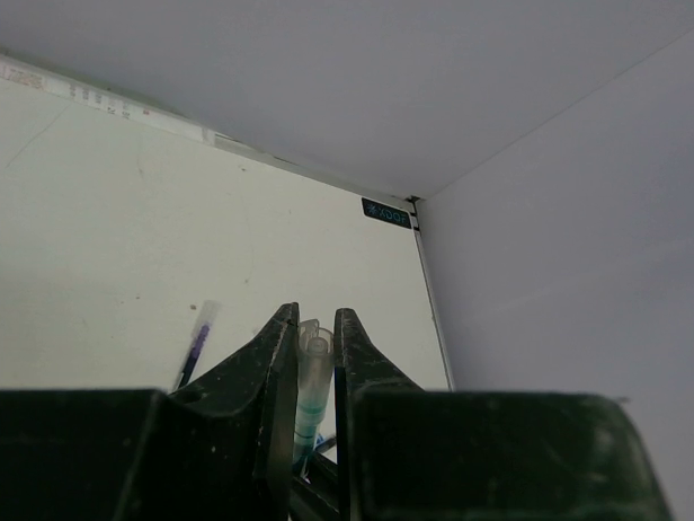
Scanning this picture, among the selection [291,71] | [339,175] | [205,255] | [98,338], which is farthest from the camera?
[339,175]

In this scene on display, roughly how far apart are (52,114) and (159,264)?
18.6 cm

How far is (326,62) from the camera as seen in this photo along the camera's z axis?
52.4 centimetres

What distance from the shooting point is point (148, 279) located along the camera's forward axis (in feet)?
1.429

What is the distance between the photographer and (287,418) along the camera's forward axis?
10.6 centimetres

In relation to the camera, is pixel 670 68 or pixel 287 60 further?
pixel 670 68

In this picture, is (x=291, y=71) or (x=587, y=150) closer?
(x=291, y=71)

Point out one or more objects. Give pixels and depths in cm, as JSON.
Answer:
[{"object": "dark blue pen", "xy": [196, 344], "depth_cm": 43.5}]

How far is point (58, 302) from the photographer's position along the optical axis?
0.375 meters

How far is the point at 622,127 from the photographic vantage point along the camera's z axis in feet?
1.942

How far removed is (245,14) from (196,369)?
1.194 ft

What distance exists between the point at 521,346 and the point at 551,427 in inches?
26.34

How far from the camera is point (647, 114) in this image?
572mm

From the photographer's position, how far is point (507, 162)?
2.337 feet

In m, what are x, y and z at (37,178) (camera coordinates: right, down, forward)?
(-0.291, -0.077, 0.406)

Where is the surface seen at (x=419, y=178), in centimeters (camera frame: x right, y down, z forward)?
(12.5, -14.0, 76.8)

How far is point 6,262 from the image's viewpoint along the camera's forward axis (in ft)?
1.191

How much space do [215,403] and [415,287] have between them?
64.7cm
